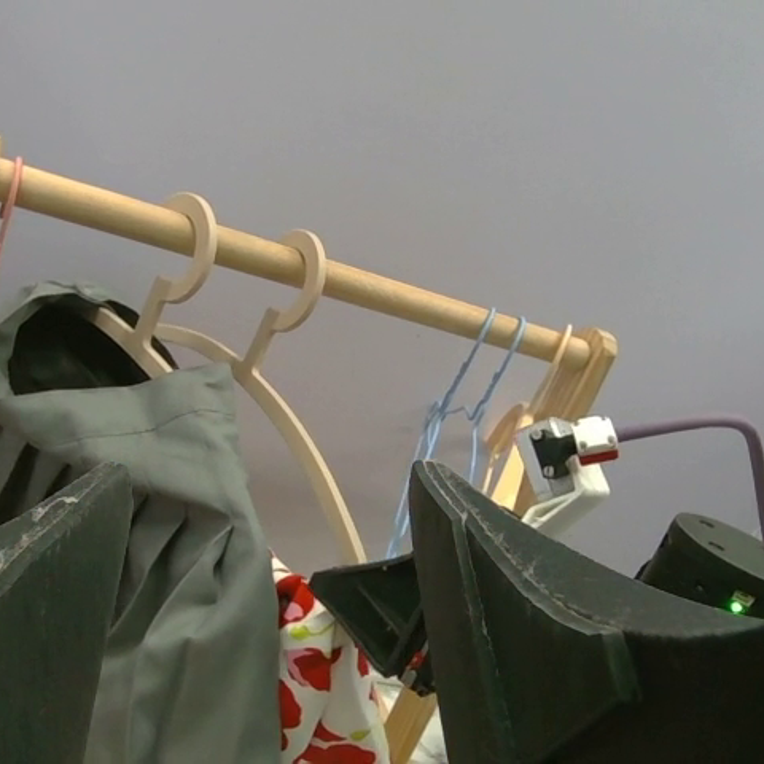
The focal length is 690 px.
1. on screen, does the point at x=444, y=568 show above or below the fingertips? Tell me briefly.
In the picture, the point at x=444, y=568 is below the fingertips.
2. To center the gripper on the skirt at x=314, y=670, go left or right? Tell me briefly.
Right, as far as I can tell.
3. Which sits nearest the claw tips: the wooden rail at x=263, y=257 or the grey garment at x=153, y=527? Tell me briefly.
Should be the grey garment.
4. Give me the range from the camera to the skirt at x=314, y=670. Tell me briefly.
Maybe 16.4 in.
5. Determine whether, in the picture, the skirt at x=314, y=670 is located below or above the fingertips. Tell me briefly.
The skirt at x=314, y=670 appears below the fingertips in the picture.
